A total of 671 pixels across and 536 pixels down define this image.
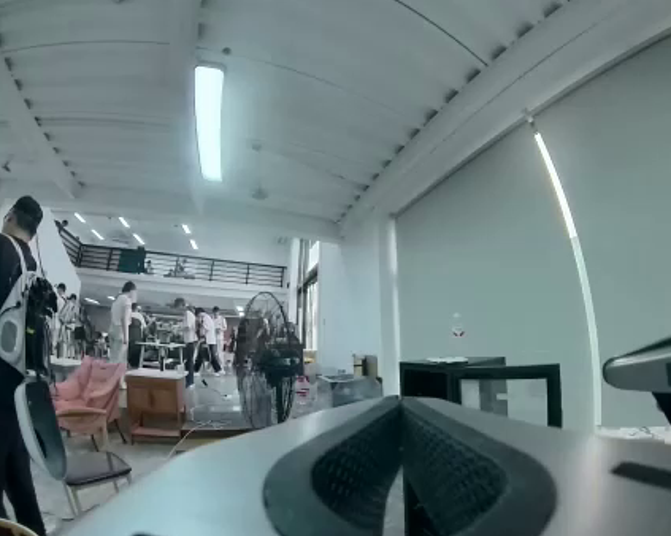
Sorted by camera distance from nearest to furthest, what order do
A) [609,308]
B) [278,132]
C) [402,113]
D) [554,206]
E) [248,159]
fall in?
[609,308], [554,206], [402,113], [278,132], [248,159]

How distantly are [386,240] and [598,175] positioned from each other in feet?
6.935

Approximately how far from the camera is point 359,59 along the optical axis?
139.1cm

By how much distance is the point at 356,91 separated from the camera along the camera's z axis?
1.652 metres

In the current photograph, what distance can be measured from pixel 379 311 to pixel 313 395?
1239 millimetres

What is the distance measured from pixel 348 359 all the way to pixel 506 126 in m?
3.065

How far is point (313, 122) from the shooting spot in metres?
1.995

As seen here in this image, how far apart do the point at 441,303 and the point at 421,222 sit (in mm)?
871

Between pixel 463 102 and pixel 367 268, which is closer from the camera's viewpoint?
pixel 463 102

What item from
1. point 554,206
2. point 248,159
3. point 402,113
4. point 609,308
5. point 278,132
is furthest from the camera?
point 248,159

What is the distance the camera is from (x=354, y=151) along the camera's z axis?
7.584 ft

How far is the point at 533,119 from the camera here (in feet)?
3.699

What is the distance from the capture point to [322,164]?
2546 millimetres

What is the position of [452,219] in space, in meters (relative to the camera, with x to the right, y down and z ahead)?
(0.975, -0.425, 1.838)

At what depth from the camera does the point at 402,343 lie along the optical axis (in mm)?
2308

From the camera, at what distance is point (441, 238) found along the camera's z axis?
193.9 centimetres

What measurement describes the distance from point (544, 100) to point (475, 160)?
0.715m

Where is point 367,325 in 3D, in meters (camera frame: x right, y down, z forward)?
(0.346, 0.660, 2.661)

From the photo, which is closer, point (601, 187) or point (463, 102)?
point (601, 187)

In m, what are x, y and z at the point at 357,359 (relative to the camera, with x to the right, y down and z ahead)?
(0.222, 1.025, 2.586)

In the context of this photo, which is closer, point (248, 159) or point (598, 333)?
point (598, 333)

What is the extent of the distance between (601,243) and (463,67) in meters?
1.523

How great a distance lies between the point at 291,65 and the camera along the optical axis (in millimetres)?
1479
